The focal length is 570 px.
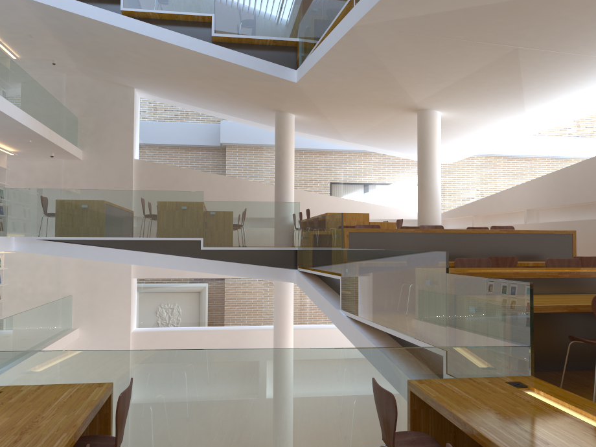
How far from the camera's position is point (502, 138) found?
37.7 feet

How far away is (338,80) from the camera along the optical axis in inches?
364

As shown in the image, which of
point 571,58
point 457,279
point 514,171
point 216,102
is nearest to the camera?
point 457,279

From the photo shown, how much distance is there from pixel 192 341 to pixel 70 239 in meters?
5.35

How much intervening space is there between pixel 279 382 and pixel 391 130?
9912mm

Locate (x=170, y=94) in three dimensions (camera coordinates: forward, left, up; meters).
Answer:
(13.49, 2.97, 3.00)

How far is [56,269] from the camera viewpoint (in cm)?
1345

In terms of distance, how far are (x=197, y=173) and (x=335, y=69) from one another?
20.3 feet

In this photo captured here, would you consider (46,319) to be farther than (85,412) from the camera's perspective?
Yes

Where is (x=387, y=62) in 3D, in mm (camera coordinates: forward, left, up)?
(7921, -1233, 2228)

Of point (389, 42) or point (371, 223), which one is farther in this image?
point (371, 223)

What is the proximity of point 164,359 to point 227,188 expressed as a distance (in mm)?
10964

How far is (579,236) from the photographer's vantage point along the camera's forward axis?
878 centimetres

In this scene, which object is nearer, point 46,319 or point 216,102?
point 46,319

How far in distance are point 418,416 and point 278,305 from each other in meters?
9.18

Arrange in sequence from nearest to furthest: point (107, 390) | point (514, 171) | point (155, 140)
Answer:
point (107, 390), point (514, 171), point (155, 140)

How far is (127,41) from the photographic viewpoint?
33.1 feet

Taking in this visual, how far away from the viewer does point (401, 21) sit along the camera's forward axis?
6.41 meters

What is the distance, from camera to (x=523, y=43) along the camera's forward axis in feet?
22.2

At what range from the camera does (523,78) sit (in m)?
7.96

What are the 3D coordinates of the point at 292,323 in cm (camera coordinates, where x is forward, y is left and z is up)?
(1236, 12, -215)

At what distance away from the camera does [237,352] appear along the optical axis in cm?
327

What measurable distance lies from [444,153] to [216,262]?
279 inches
